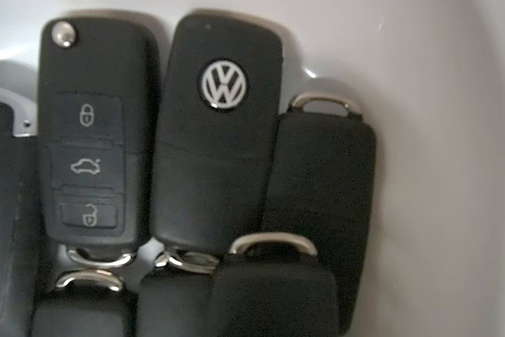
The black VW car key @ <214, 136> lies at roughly 9.7 cm from the camera.
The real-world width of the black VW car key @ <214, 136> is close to 3.2 cm.
